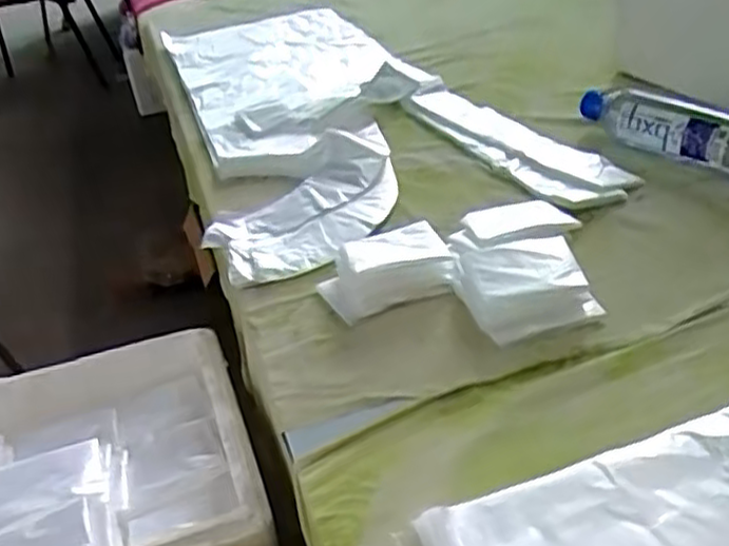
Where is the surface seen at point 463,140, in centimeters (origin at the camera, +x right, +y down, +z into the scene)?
(11.6, -15.4, 89.2)

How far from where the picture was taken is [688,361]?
0.545m

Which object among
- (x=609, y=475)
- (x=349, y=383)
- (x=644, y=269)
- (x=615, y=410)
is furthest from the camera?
(x=644, y=269)

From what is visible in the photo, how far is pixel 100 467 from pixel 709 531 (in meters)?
0.465

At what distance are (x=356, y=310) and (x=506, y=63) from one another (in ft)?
1.987

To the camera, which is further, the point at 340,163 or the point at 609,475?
the point at 340,163

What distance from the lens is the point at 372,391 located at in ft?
1.842

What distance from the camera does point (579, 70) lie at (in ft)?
3.644

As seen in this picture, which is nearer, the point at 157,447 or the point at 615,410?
the point at 615,410

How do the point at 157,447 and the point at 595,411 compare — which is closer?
the point at 595,411

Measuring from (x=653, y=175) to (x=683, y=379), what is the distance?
284 millimetres

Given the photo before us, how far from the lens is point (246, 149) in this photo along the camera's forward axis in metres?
0.959

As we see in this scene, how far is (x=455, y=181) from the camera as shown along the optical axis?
31.79 inches

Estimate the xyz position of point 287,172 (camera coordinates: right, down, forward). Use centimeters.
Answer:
(-8.9, -11.7, 89.0)

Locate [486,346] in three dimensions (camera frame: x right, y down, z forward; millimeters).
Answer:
(93, 56, 583)

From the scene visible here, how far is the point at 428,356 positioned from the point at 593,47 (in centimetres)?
71.4

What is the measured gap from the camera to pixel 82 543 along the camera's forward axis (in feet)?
1.801

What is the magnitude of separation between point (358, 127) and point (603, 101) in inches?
12.27

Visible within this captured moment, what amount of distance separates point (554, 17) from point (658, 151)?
0.777 meters

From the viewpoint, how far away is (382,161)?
0.850 metres

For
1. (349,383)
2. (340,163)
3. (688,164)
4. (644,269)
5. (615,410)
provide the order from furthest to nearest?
(340,163) > (688,164) > (644,269) > (349,383) > (615,410)

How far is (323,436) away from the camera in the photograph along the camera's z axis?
0.532 meters

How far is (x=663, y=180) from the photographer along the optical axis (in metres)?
0.743
